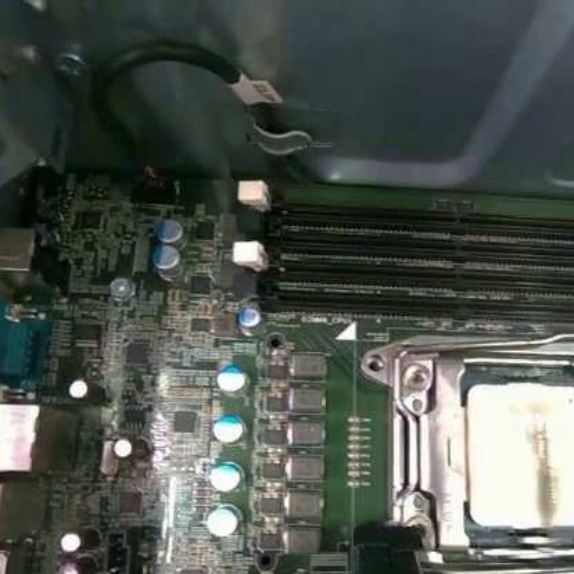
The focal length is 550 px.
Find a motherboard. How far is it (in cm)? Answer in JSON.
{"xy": [268, 373], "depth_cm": 17.7}
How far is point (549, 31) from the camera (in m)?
0.130
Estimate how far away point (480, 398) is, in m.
0.174
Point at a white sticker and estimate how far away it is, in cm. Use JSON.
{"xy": [250, 90], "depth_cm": 15.0}
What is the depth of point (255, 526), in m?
0.167
